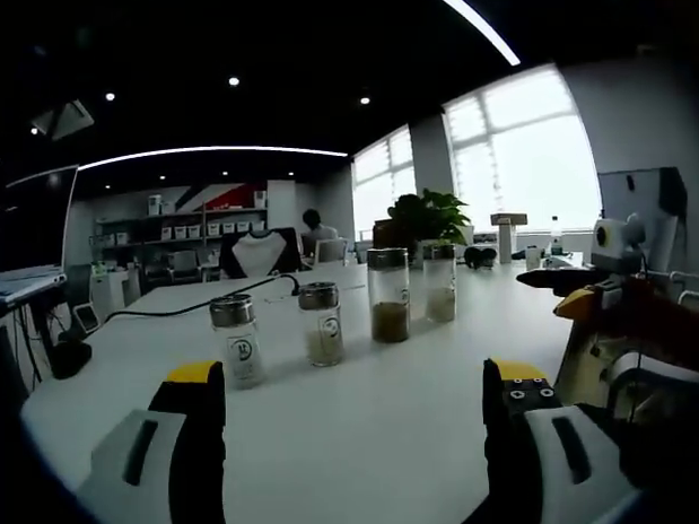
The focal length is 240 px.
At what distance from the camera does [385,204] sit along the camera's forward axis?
3.795 m

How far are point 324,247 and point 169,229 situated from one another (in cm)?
366.8

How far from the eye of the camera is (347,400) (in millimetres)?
179

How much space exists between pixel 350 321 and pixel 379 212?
3704mm

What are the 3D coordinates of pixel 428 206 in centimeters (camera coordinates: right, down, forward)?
(36.5, -25.8, 103.4)

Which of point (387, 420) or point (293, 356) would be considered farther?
point (293, 356)

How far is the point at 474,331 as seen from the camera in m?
0.292

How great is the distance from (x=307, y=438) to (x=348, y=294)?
49.1cm

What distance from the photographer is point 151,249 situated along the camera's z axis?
12.001 feet

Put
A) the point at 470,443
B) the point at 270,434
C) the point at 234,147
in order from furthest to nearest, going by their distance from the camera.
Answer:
the point at 234,147, the point at 270,434, the point at 470,443

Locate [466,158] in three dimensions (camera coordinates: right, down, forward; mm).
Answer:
(1384, -1223, 2370)

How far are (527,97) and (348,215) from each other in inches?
150.87

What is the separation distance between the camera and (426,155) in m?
2.827

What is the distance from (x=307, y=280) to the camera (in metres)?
0.927

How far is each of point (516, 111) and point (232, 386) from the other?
9.642 feet

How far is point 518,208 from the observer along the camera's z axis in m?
1.922

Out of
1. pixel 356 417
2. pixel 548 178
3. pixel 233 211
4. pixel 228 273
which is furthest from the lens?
pixel 233 211

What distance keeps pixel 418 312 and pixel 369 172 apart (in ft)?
13.282

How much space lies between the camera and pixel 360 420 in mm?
150

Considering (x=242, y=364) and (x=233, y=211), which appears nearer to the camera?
(x=242, y=364)

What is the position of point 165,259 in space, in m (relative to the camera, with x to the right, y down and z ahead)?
(-3.813, -0.048, 3.825)

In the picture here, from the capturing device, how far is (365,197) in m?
4.270

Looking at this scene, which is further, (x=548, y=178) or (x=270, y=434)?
(x=548, y=178)
